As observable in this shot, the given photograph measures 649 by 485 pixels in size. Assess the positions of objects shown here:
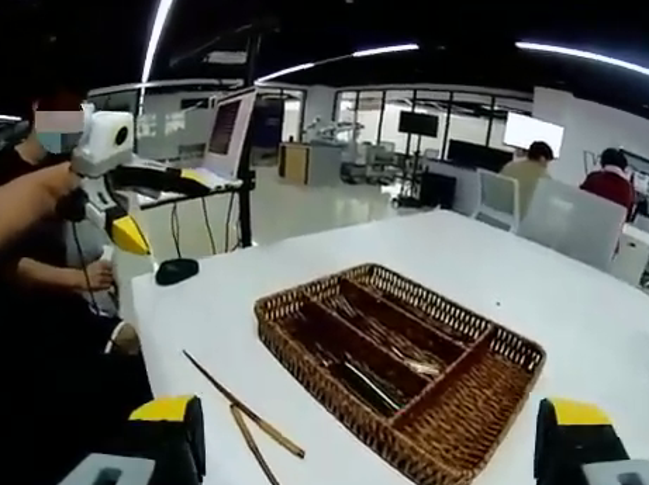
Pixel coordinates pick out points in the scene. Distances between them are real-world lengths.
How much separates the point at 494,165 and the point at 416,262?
4.29m

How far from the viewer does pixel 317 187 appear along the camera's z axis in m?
5.01

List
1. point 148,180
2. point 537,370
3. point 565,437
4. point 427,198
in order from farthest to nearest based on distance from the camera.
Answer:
1. point 427,198
2. point 148,180
3. point 537,370
4. point 565,437

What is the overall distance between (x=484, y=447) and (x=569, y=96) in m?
5.45

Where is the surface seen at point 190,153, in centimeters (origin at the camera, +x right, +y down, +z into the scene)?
(-272.5, -181.4, 540.1)

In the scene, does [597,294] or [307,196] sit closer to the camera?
[597,294]

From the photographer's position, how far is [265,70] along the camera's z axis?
5440mm

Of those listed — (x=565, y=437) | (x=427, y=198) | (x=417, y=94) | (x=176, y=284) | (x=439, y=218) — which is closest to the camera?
(x=565, y=437)

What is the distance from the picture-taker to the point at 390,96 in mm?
5319

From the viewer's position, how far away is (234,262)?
65.2cm

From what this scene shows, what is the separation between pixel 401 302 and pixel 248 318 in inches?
10.28

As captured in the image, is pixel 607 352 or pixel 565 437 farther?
pixel 607 352

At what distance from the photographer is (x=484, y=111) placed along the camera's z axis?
14.732ft

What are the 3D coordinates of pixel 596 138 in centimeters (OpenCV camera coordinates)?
(405.3, -179.1, 292.7)

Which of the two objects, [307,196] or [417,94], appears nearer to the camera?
[307,196]

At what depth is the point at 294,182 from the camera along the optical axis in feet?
17.25

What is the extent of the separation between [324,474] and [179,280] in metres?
0.46

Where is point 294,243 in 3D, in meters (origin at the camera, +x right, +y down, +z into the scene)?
(-0.075, 0.003, 0.754)

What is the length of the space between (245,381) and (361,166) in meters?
5.09

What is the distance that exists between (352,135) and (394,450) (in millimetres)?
5597

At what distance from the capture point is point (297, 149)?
5.09 m

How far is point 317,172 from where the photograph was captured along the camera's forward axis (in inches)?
198.12

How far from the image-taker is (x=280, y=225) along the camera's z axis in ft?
10.34
